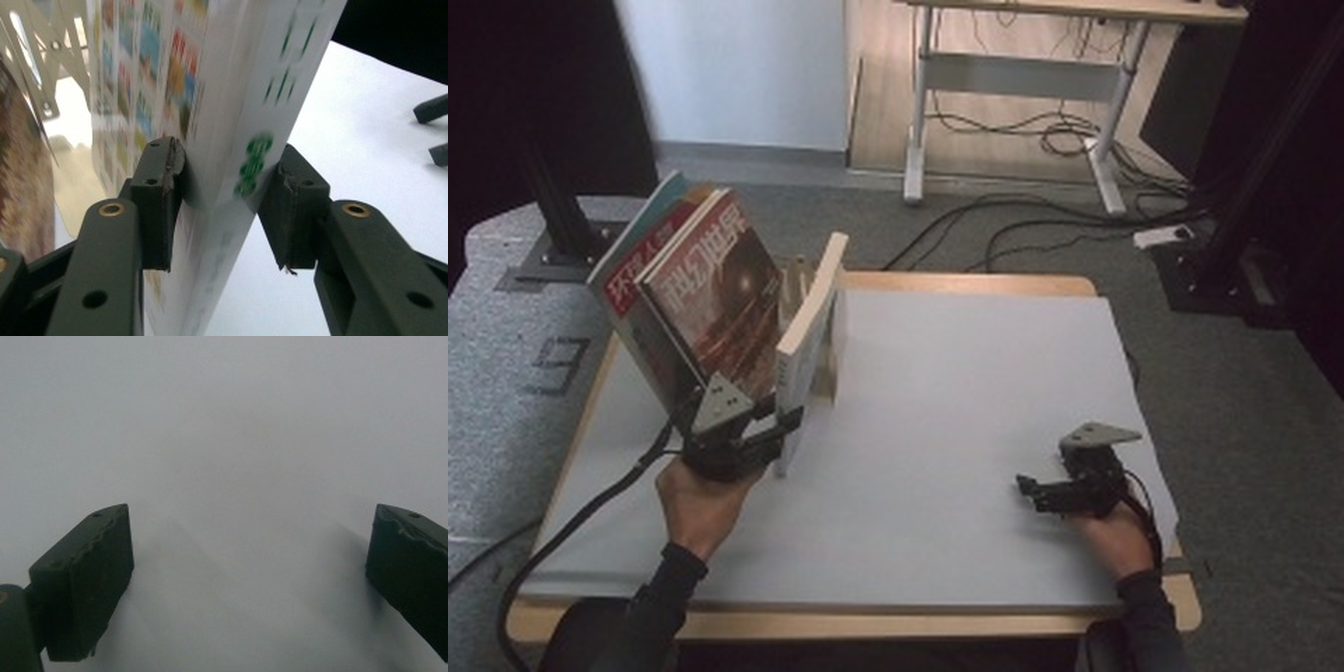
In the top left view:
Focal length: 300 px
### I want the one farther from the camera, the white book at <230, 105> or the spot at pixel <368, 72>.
the spot at pixel <368, 72>

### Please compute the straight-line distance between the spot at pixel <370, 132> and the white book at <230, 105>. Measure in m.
0.338 m

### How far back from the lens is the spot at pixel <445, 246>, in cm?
25.7 cm

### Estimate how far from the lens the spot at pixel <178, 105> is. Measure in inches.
3.9 in

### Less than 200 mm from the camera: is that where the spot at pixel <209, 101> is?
yep

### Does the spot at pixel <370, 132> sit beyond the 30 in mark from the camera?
nope

